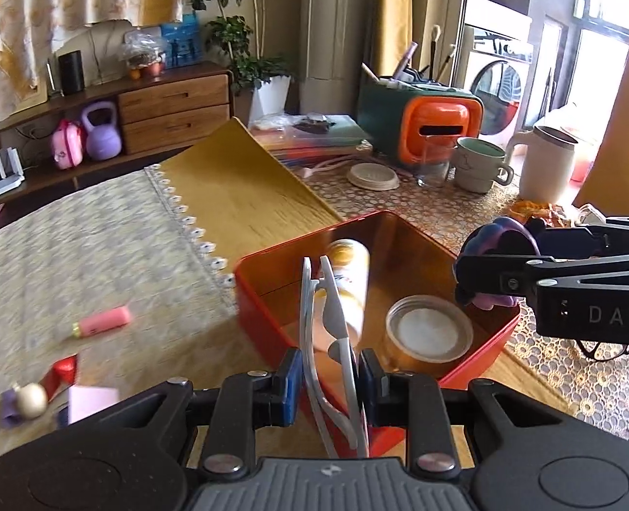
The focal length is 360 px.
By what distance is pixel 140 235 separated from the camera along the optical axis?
1.436ft

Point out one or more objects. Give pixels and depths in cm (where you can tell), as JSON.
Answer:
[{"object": "red box", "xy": [255, 280]}, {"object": "pink tube", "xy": [102, 324], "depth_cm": 30.5}]

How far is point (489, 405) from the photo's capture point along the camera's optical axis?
0.244ft

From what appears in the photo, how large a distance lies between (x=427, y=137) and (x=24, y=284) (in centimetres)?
62.5

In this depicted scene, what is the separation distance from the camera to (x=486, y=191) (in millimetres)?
564

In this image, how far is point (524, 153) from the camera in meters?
0.541

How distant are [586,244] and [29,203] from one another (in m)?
1.981

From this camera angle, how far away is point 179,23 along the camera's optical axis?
135.2cm

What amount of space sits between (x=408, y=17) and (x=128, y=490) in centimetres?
176.9

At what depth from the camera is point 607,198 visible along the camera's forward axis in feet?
2.510

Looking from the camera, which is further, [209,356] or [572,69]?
[572,69]

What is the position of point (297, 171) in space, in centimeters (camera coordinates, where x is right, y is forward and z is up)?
(-2.7, 58.5, 13.6)

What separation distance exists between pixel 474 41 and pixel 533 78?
0.788 metres

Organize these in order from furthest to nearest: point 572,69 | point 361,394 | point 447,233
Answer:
point 572,69
point 447,233
point 361,394

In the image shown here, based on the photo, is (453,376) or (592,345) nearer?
(453,376)

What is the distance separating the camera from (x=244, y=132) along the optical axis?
586 millimetres

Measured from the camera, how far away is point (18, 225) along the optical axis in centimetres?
45.5

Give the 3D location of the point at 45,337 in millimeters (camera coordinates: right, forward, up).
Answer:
(-281, 296, -82)
